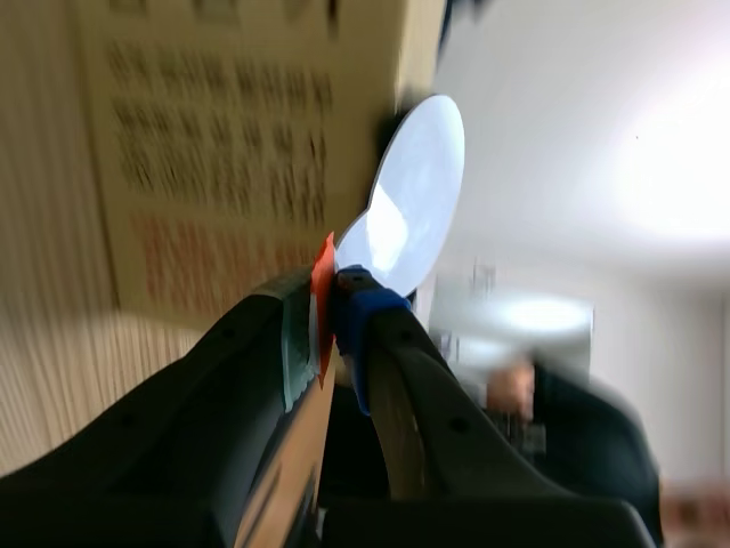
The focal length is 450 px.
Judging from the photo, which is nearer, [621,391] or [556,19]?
[556,19]

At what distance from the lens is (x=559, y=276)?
241.6cm

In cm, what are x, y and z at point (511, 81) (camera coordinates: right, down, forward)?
(41.5, -56.5, 131.9)

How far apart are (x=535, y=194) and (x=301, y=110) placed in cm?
183.2

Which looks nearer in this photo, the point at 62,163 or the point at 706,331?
the point at 62,163

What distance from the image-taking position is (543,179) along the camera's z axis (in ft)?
5.596

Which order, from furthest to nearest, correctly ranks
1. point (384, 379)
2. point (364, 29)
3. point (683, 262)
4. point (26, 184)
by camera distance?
point (683, 262)
point (26, 184)
point (364, 29)
point (384, 379)

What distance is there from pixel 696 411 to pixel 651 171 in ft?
4.410

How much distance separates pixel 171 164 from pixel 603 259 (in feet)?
7.688

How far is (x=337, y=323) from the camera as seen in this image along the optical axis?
0.395 feet

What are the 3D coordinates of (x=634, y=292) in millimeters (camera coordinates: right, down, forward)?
(1382, 113, 2326)

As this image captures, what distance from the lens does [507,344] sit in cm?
241.6

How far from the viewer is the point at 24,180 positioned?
0.143 m

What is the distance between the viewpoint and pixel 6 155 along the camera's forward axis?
5.35 inches

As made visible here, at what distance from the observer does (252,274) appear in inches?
6.24

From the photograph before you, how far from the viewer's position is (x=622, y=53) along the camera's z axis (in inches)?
45.19

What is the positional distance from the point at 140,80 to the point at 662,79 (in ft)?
4.681

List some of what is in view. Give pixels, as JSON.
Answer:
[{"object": "paddle", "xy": [413, 200]}]
